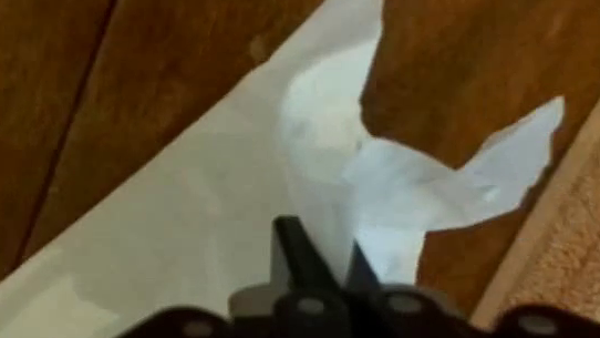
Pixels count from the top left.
The camera sees the spot at pixel column 53, row 155 at a depth of 22.8 centimetres.
Straight-line distance, the spot at pixel column 537, row 2 to the spot at pixel column 76, row 131: 13.4 centimetres.
The camera is separated from the spot at pixel column 76, row 131 by 22.7 centimetres.
The range from the camera to the spot at pixel column 537, row 2 is 23.9 centimetres.
The spot at pixel column 585, row 14 has a depth from the camera of 24.3 centimetres.
